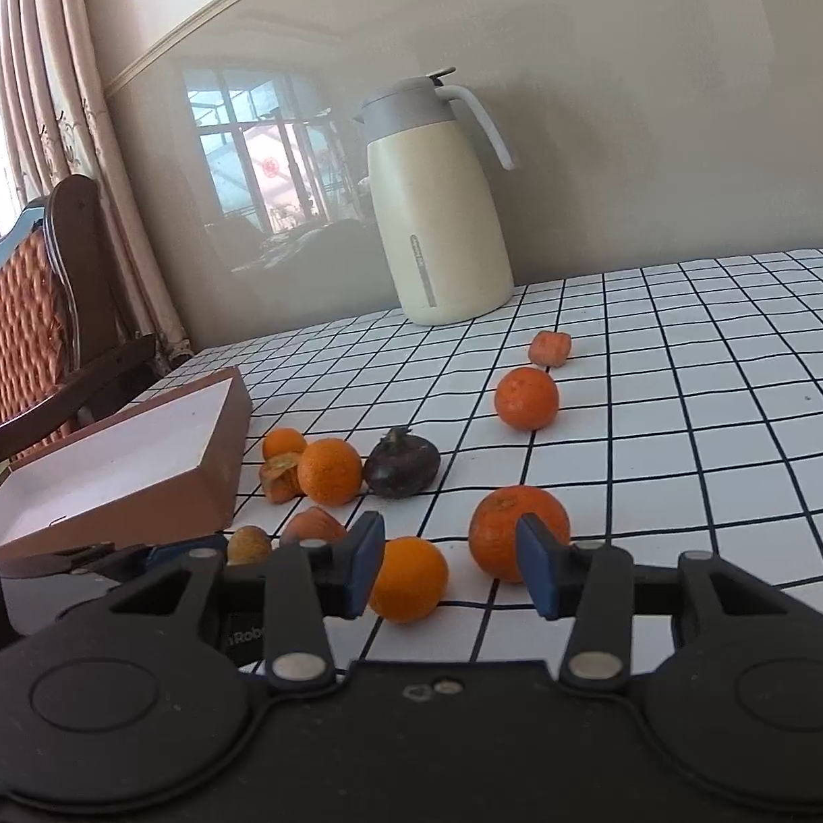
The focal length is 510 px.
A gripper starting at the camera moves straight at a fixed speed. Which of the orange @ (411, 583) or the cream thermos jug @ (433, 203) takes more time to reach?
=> The cream thermos jug.
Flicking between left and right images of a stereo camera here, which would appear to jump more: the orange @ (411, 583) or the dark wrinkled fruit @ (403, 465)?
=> The orange.
